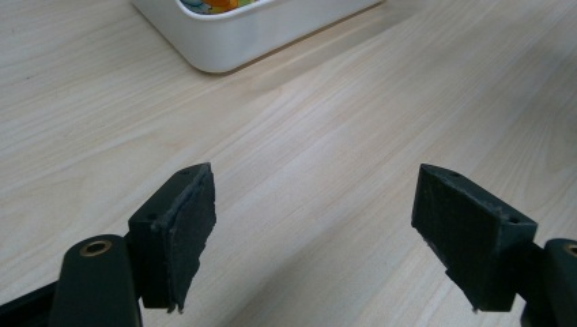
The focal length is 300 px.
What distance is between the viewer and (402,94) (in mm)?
222

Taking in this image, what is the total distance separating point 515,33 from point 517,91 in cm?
8.6

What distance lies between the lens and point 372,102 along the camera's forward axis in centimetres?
21.4

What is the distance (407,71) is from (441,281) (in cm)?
16.0

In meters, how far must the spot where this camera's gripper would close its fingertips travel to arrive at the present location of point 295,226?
0.055

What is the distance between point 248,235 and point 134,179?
7.2 cm

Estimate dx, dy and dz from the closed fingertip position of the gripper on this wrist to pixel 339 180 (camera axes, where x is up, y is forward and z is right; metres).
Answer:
(-0.003, 0.065, 0.021)

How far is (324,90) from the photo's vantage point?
8.48 inches

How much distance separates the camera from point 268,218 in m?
0.161

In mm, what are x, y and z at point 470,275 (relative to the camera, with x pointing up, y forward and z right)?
(-29, 75, 47)

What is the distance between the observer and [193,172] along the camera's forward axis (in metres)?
0.088

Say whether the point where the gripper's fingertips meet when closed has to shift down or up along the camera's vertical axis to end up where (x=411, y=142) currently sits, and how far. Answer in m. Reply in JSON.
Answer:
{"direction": "up", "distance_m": 0.022}

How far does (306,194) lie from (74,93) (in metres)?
0.163

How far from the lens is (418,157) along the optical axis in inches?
7.64

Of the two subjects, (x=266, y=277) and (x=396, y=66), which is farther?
(x=396, y=66)

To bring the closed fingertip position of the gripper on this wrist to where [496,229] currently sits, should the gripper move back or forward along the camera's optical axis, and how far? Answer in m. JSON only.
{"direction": "back", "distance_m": 0.046}

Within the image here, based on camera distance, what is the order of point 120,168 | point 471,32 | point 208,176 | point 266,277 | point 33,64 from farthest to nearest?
point 471,32
point 33,64
point 120,168
point 266,277
point 208,176

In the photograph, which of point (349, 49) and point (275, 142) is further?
point (349, 49)

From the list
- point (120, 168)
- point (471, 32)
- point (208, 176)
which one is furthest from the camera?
point (471, 32)

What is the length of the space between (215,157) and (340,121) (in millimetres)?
87

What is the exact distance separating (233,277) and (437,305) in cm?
10.3

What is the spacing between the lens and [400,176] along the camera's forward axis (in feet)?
0.606

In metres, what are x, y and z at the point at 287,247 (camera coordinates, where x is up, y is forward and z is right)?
(-0.044, 0.155, 0.000)

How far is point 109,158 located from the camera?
0.553 ft

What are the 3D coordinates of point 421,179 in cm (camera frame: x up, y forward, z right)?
(-0.5, 9.4, 4.2)

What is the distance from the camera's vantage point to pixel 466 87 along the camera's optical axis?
23.4 centimetres

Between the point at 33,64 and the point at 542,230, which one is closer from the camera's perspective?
the point at 542,230
